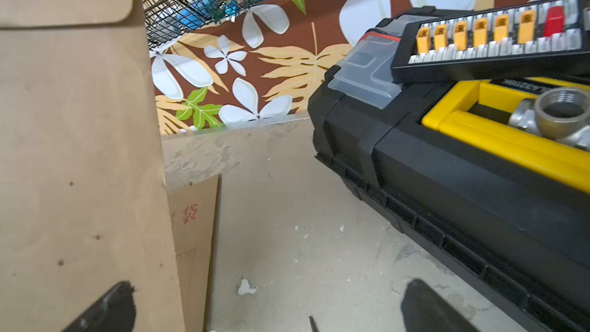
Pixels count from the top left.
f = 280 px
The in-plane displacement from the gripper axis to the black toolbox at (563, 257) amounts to 16 centimetres to the right and 3 centimetres down.
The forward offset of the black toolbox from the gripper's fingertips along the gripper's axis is 5 centimetres.
